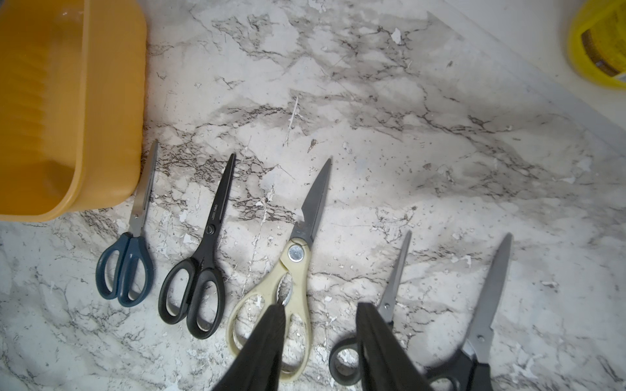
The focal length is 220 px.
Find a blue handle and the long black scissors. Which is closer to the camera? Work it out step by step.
Blue handle: at (120, 245), depth ≈ 23.8 cm
Long black scissors: at (466, 369), depth ≈ 17.5 cm
Compare the depths: 17.5 < 23.8
Closer: long black scissors
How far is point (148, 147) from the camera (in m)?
0.245
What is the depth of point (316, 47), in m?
0.213
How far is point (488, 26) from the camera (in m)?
0.174
